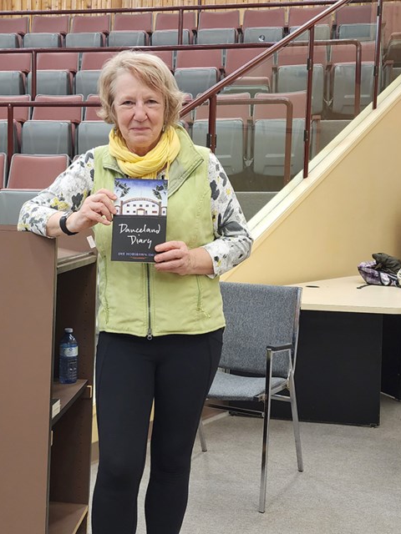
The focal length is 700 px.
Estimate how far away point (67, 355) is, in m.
1.934
